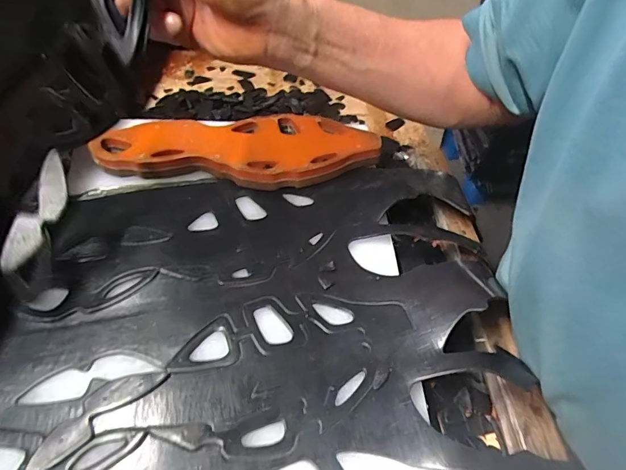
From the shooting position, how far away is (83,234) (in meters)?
0.386

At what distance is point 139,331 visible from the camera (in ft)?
1.054

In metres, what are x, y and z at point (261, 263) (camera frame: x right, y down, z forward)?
(-0.046, 0.026, 0.369)

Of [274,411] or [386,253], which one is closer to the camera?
[274,411]

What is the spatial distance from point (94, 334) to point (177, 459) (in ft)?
0.392

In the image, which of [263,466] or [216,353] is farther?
[216,353]

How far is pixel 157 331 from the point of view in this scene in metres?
0.321

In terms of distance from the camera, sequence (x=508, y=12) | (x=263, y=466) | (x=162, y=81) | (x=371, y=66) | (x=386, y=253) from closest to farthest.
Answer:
1. (x=263, y=466)
2. (x=508, y=12)
3. (x=371, y=66)
4. (x=386, y=253)
5. (x=162, y=81)

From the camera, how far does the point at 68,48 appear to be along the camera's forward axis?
28.3 centimetres

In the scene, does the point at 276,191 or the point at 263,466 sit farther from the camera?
the point at 276,191

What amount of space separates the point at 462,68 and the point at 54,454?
0.413m

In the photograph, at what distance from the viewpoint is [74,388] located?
29.0 centimetres

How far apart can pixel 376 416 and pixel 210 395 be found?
11.5 cm

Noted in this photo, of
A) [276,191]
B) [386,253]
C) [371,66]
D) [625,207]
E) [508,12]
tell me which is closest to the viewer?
[625,207]

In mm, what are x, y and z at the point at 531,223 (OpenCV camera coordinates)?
(152, -8, 287)

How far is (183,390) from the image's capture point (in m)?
0.290

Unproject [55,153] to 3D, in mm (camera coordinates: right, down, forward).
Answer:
(-205, -65, 330)

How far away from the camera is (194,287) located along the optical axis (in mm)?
349

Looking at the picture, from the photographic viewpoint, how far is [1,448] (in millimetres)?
261

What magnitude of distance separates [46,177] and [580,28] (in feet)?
1.244

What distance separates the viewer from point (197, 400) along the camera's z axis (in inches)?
11.23

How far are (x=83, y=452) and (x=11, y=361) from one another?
9.4cm

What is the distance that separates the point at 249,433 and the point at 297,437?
0.032m
